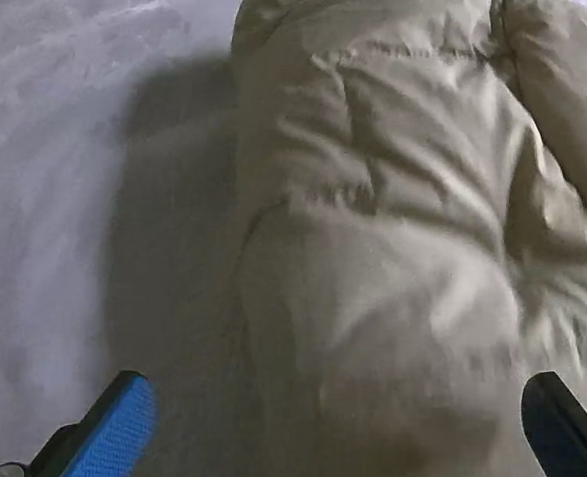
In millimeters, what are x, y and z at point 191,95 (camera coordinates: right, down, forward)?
(-69, -95, 306)

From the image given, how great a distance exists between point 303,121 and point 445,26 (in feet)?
0.220

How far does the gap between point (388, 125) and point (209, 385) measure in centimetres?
14.7

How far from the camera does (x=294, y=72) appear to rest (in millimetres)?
181

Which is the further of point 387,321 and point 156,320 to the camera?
point 156,320

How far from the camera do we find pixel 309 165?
0.542 ft

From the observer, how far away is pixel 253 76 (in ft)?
0.679

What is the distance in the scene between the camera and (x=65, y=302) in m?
0.246

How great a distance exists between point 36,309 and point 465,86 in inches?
9.65

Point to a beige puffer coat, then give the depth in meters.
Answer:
(487, 193), 0.144 meters

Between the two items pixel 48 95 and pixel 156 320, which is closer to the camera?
pixel 156 320

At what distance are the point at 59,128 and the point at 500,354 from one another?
303mm

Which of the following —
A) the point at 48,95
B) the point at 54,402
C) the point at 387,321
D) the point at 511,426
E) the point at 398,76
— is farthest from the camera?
the point at 48,95

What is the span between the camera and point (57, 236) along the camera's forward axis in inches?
10.37

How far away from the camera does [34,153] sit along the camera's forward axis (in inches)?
11.45

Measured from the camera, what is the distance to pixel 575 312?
0.419ft

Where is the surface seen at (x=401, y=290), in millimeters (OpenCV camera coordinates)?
(32, 15, 138)

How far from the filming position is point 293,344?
0.147 m
